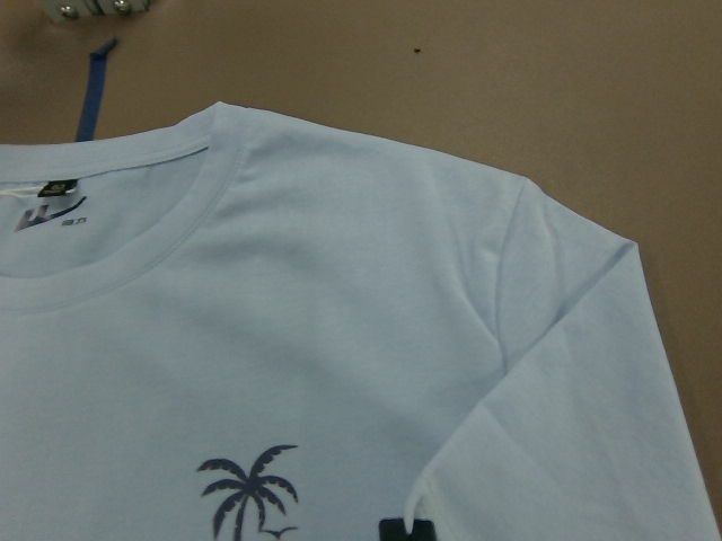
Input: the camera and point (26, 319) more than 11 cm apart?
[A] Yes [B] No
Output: [A] Yes
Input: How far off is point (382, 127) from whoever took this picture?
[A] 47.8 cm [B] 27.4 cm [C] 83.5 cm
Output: [B] 27.4 cm
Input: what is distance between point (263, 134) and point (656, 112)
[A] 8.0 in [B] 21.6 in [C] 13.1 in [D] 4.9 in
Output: [A] 8.0 in
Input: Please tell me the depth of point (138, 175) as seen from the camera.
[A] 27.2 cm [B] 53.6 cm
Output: [A] 27.2 cm
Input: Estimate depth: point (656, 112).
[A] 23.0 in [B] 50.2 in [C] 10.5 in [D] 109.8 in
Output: [C] 10.5 in
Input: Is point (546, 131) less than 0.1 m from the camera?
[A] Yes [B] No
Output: [B] No
